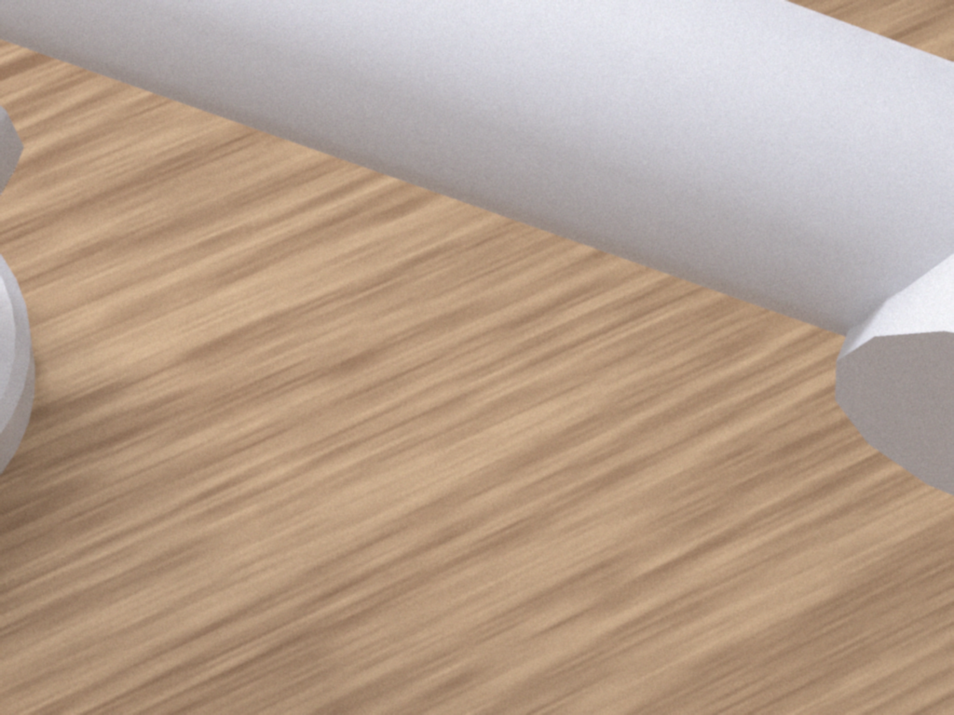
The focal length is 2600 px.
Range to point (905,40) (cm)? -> 84.8 centimetres or so.
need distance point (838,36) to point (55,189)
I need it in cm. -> Around 35.5 centimetres, point to point.
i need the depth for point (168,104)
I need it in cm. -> It's roughly 81.1 centimetres from the lens.
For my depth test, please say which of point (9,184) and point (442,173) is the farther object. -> Point (9,184), it's more distant.
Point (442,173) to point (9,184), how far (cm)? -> Estimated: 32.7 centimetres.
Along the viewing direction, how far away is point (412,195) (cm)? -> Around 80.8 centimetres.
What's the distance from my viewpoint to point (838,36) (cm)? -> 50.2 centimetres from the camera.
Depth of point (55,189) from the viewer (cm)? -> It's roughly 79.6 centimetres from the lens.
